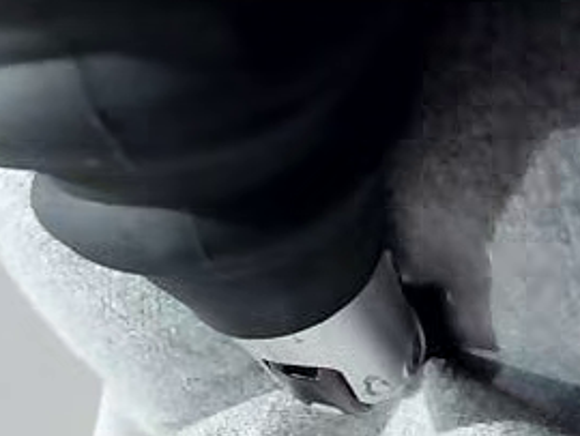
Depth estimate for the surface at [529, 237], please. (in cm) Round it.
7 centimeters
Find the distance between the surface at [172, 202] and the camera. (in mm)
65 millimeters
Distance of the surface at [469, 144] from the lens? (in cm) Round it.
7 centimeters
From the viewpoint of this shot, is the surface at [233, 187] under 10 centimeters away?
Yes
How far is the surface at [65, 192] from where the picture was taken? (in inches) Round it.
3 inches
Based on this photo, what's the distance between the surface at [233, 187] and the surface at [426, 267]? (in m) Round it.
0.04 meters
